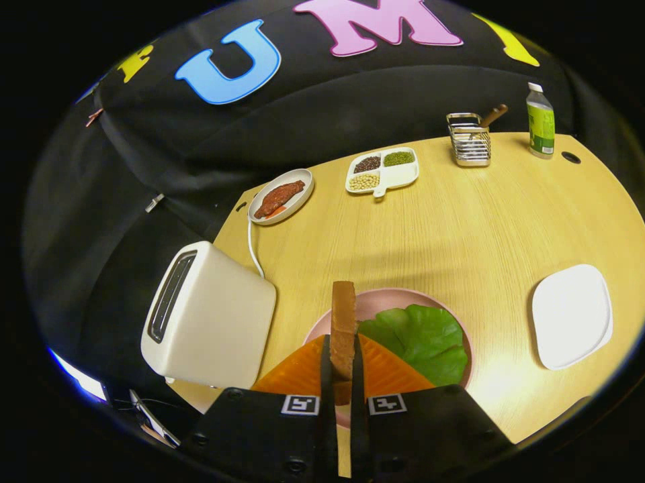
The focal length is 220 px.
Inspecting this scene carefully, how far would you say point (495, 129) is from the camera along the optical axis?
0.403 metres

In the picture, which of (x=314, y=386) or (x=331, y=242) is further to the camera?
(x=331, y=242)

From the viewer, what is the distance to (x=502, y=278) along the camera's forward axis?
20.1 cm

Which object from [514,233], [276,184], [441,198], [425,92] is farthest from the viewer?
[276,184]

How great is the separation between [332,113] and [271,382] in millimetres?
648

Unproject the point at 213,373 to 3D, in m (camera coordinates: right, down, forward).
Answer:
(-0.147, 0.190, 0.208)

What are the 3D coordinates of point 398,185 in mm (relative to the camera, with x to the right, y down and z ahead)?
(142, -124, 389)

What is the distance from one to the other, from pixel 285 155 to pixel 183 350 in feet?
2.192

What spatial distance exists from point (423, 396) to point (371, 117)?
64.4 cm

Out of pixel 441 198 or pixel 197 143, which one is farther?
pixel 197 143

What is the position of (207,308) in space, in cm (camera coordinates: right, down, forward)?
(-14.3, 9.2, 23.2)

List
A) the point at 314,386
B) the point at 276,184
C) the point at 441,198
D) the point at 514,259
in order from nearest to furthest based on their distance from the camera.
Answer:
the point at 314,386, the point at 514,259, the point at 441,198, the point at 276,184

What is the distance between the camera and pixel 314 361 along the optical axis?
10.3cm

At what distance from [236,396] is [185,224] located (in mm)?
1039

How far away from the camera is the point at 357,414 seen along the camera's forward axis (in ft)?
0.187

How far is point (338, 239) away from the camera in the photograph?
389mm

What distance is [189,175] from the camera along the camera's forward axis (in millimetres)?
797

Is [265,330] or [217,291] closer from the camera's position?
[217,291]

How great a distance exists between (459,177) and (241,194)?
792 mm

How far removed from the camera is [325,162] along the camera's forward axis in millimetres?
663

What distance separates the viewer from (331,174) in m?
0.581

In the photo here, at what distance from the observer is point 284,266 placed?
0.413 metres

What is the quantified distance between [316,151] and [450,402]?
709 millimetres
